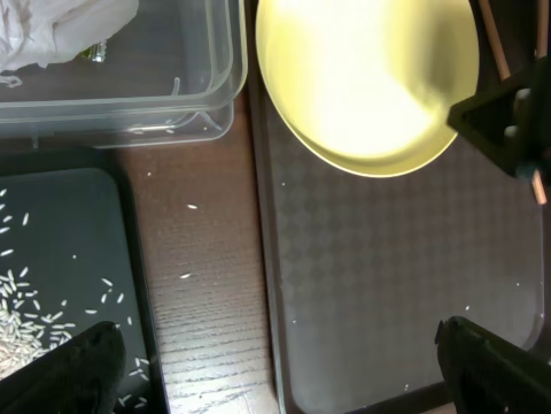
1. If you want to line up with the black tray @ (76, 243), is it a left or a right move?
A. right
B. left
B
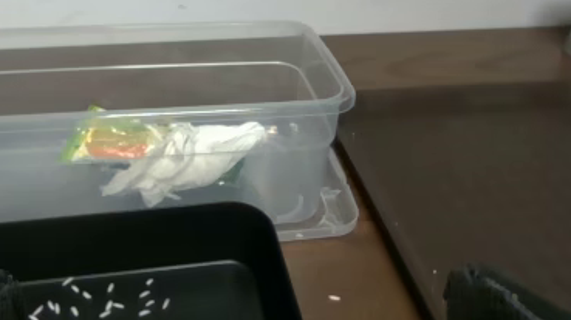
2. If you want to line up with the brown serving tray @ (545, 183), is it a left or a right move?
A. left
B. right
B
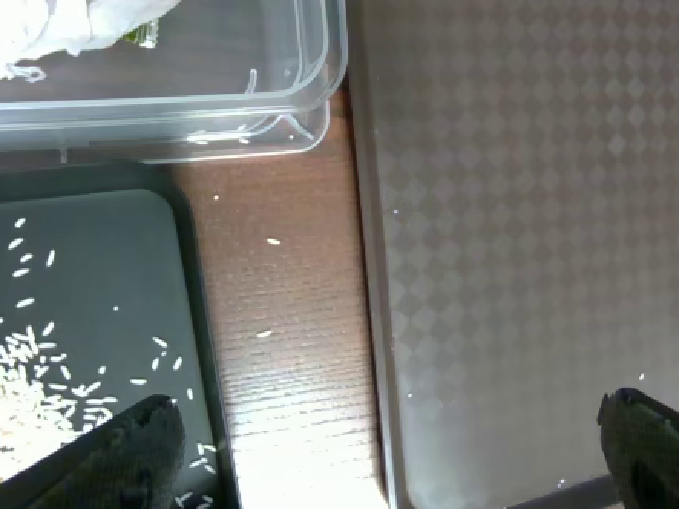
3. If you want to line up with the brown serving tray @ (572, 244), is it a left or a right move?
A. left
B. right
B
